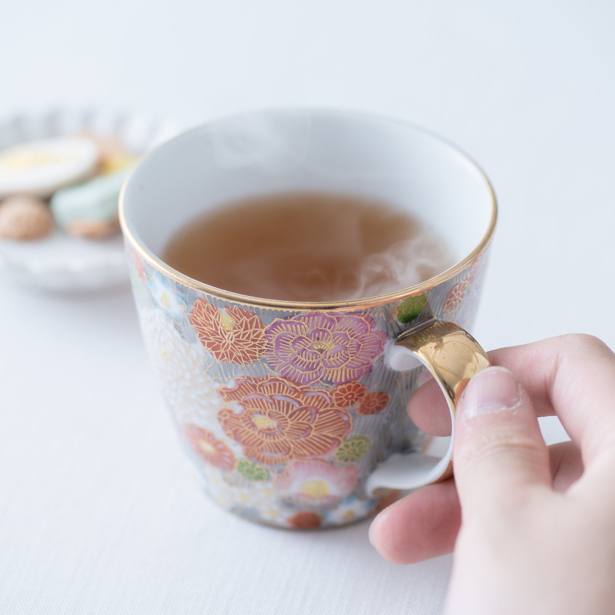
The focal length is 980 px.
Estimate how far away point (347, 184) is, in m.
0.291
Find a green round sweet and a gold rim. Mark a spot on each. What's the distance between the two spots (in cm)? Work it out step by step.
Green round sweet: pixel (89, 200), depth ≈ 35.3 cm
Gold rim: pixel (316, 305), depth ≈ 20.7 cm
Offset in the image plane ≈ 8.9 cm
Depth offset = 35.3 - 20.7 = 14.6 cm
Total distance = sqrt(offset in the image plane^2 + depth offset^2) = sqrt(8.9^2 + 14.6^2) = 17.1 cm
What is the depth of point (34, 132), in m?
0.408
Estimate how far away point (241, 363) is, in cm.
21.9
